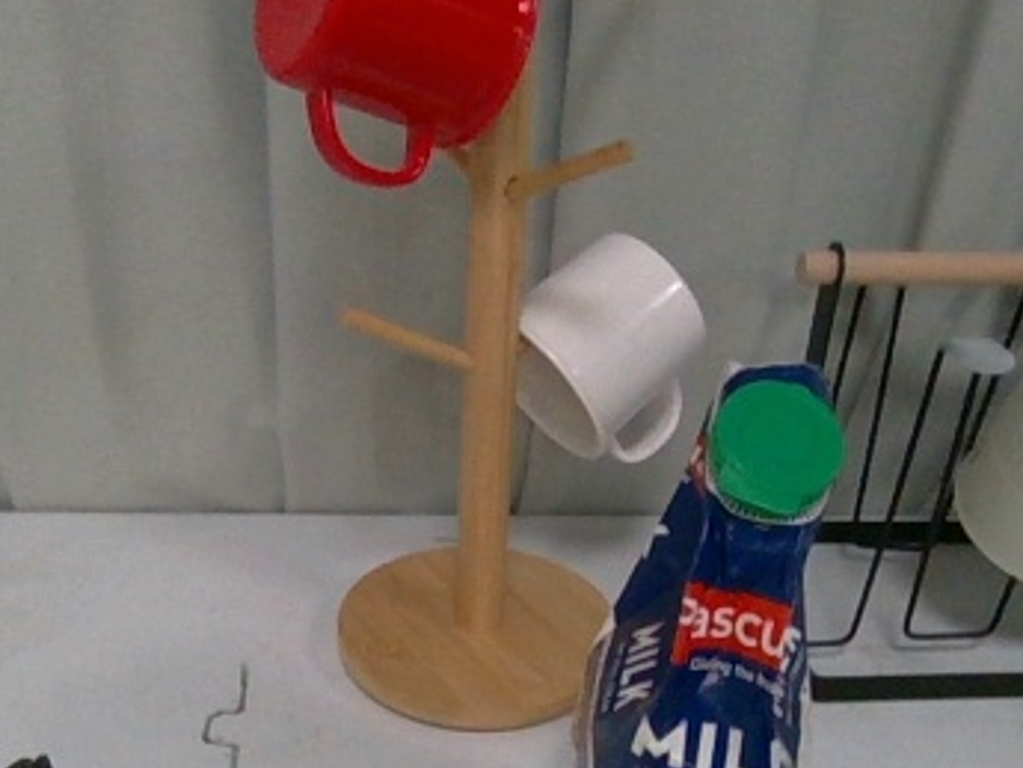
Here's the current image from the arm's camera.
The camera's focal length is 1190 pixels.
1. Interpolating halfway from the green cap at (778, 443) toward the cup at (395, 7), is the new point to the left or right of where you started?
Left.
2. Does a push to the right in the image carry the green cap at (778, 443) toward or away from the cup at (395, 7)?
Away from.
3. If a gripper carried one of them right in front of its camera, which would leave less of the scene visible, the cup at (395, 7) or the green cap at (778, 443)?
The cup.
